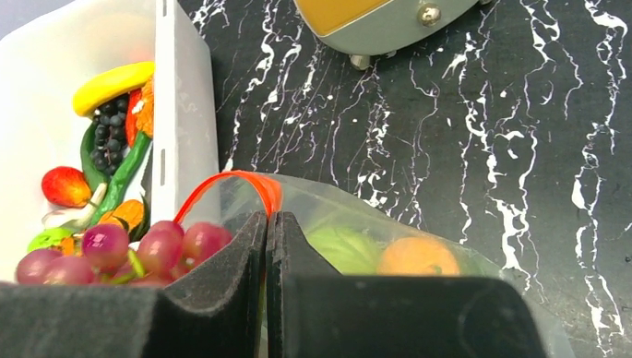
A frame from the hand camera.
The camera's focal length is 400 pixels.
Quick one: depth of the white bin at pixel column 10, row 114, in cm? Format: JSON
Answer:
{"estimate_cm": 52.8}
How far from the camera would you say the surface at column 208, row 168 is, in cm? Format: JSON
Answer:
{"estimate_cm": 44.9}
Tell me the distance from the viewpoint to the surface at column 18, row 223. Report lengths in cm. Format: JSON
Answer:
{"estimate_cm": 49.4}
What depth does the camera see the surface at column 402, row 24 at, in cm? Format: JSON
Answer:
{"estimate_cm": 42.1}
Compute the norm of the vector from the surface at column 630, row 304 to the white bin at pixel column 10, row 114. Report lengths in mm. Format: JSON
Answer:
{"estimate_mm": 725}
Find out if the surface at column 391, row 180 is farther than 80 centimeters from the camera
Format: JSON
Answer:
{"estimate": false}
